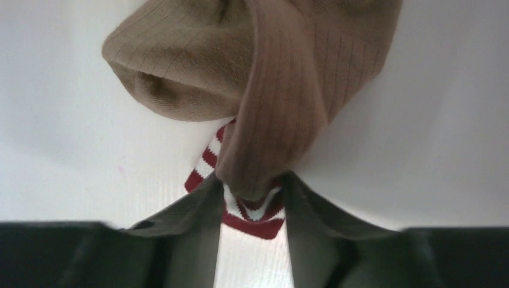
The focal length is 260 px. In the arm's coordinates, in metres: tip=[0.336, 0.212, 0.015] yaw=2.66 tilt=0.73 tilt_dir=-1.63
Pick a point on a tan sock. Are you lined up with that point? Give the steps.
Tan sock: pixel (198, 59)
Where the gripper would land if lowered straight down: (253, 173)
Offset right in the image ≈ -0.024 m
Offset up in the image ≈ 0.062 m
Image right, in the arm's axes = (cos(yaw), sin(yaw)) = (cos(2.66), sin(2.66)) = (-0.886, 0.463)
Image up, in the arm's axes = (-sin(yaw), cos(yaw)) = (-0.463, -0.886)
Move = offset right × image right + offset up × image up = -0.024 × (-0.886, 0.463) + 0.062 × (-0.463, -0.886) = (-0.007, -0.066) m
Goal = tip + move = (0.336, 0.212) + (-0.007, -0.066) = (0.329, 0.146) m
Distance to move = √((-0.007)² + (-0.066)²) = 0.066 m
Lined up (within 0.02 m)? 0.066 ≥ 0.02, so no
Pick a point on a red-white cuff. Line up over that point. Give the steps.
Red-white cuff: pixel (252, 221)
Where the gripper would land if lowered straight down: (253, 173)
Offset right in the image ≈ 0.004 m
Offset up in the image ≈ -0.024 m
Image right, in the arm's axes = (cos(yaw), sin(yaw)) = (cos(2.66), sin(2.66)) = (-0.886, 0.463)
Image up, in the arm's axes = (-sin(yaw), cos(yaw)) = (-0.463, -0.886)
Move = offset right × image right + offset up × image up = 0.004 × (-0.886, 0.463) + (-0.024) × (-0.463, -0.886) = (0.008, 0.023) m
Goal = tip + move = (0.336, 0.212) + (0.008, 0.023) = (0.344, 0.235) m
Distance to move = √(0.008² + 0.023²) = 0.024 m
Lined up already (within 0.02 m)? 0.024 ≥ 0.02, so no
